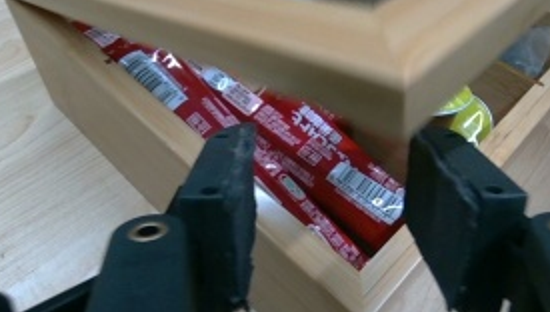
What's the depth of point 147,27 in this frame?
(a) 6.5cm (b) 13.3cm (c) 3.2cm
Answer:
b
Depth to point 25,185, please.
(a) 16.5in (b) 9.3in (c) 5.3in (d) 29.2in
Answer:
b
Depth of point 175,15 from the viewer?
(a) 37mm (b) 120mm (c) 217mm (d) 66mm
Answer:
b
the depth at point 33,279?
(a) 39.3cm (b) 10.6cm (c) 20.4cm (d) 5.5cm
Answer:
c
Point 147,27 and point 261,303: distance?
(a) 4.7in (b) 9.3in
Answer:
a
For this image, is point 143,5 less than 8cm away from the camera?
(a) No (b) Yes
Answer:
a
